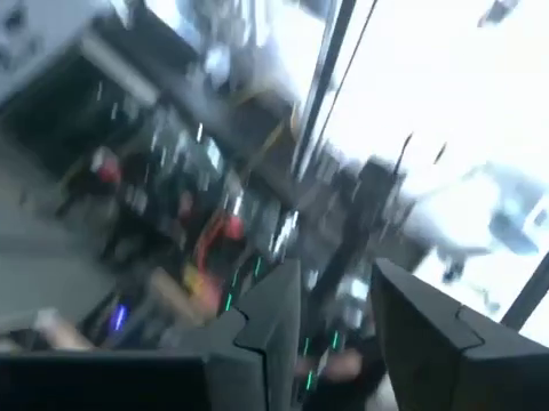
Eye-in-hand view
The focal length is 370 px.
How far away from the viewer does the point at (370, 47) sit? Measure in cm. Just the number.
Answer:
251.9
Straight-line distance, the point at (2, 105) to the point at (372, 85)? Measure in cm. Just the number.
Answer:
321.0
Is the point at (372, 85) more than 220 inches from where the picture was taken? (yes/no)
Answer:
No
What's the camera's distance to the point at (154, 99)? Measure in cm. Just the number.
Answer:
342.9
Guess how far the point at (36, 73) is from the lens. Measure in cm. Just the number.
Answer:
342.8
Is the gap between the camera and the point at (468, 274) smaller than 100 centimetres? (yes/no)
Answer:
No
